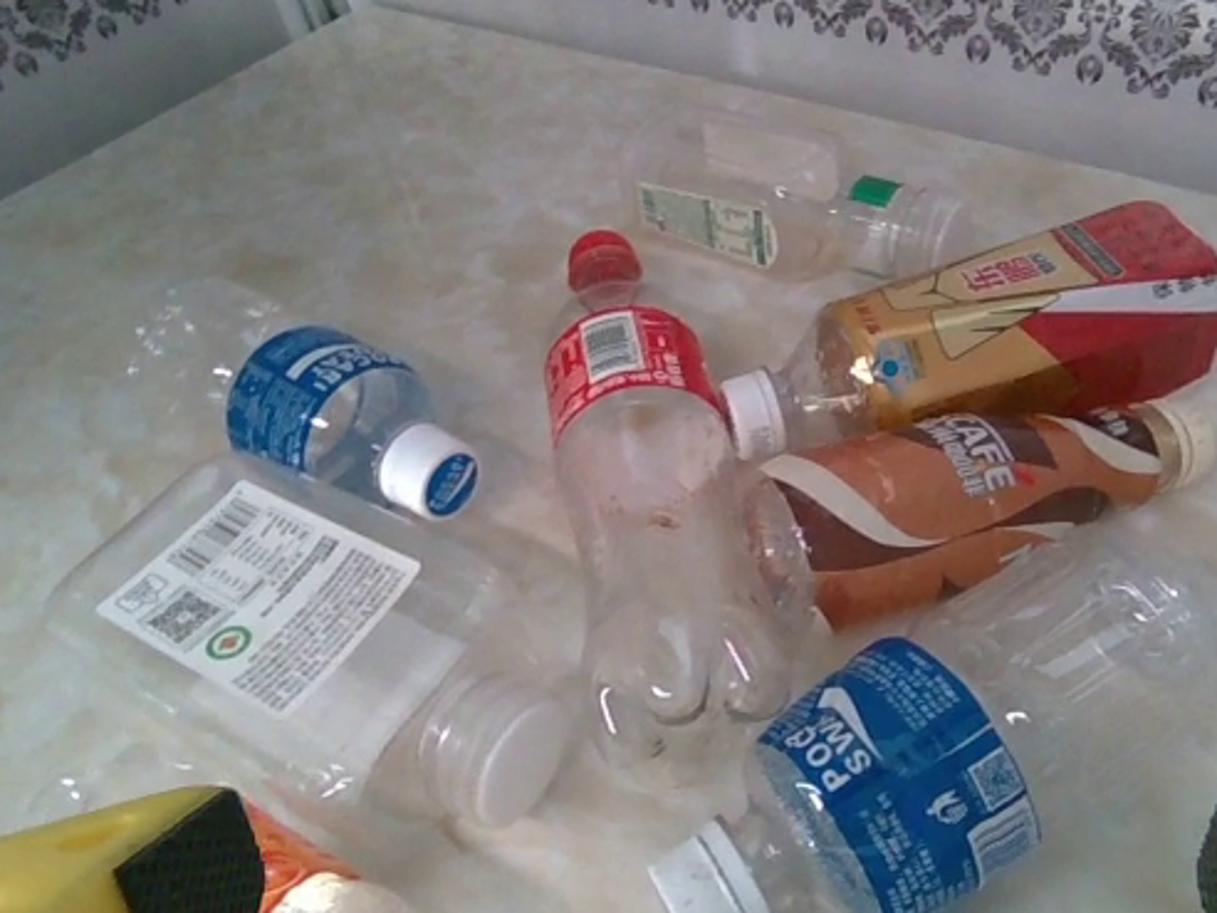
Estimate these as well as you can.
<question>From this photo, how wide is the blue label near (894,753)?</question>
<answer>Roughly 4.5cm</answer>
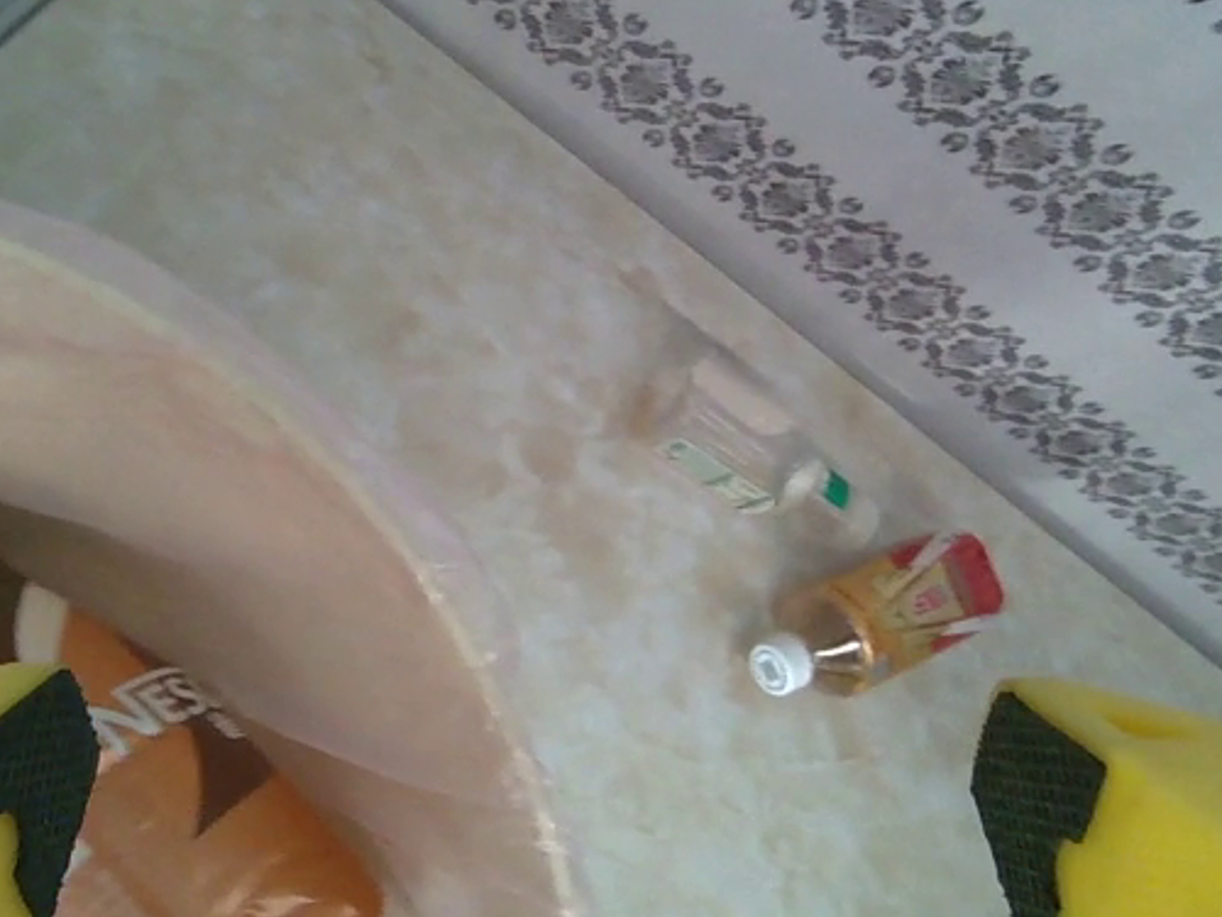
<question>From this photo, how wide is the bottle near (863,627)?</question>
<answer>Roughly 6.0cm</answer>
